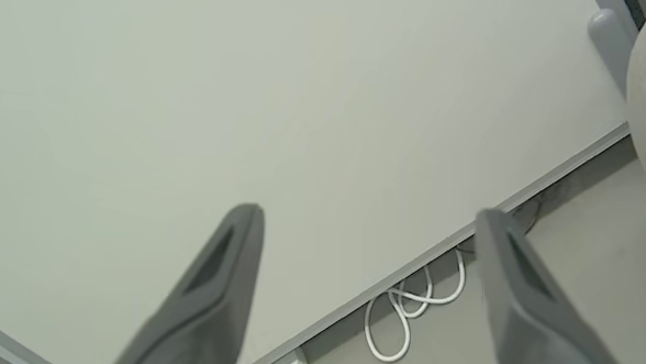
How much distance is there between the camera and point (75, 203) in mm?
755

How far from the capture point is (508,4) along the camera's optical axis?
632 millimetres

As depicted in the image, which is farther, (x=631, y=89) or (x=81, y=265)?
(x=81, y=265)

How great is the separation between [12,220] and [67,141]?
0.155m

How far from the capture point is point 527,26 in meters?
0.645

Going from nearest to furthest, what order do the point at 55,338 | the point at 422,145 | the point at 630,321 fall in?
the point at 630,321
the point at 422,145
the point at 55,338

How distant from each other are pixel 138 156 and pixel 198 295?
2.223ft

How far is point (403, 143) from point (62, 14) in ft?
1.424

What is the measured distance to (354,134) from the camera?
27.92 inches

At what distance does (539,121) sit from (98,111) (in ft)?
1.875

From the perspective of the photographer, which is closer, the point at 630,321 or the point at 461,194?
the point at 630,321

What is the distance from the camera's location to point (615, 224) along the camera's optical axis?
703 millimetres

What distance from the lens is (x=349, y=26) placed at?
0.643 metres

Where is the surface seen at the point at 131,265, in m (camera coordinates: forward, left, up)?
(0.806, 0.279, -0.122)

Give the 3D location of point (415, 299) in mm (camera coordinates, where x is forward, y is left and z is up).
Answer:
(861, -151, -192)

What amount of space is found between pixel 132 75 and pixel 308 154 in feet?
0.768

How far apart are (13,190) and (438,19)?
0.596 meters

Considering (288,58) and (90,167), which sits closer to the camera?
(288,58)

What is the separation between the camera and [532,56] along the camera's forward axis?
66.3 centimetres

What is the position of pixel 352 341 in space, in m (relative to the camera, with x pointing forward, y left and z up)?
(0.907, -0.049, -0.272)

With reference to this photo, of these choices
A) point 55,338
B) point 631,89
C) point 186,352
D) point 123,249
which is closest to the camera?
point 186,352

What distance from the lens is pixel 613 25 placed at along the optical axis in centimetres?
63.8

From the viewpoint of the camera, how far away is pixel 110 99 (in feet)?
2.246
